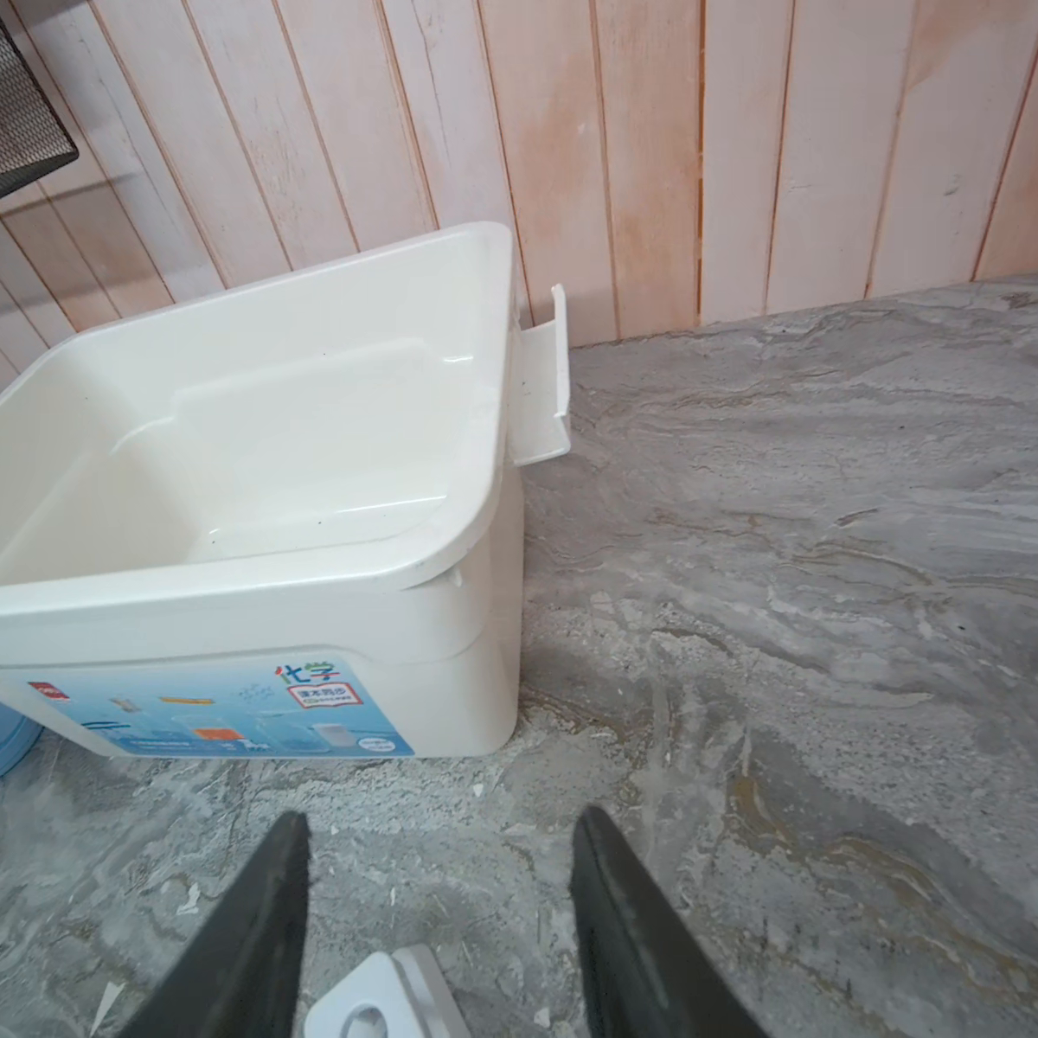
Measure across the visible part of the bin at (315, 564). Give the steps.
Actual size: about 25.8 cm
Edge pixels: (175, 305), (175, 755)
Size in pixels = 755 - 305 = 450 px
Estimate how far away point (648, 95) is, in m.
0.401
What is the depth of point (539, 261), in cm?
49.0
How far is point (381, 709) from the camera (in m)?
0.256
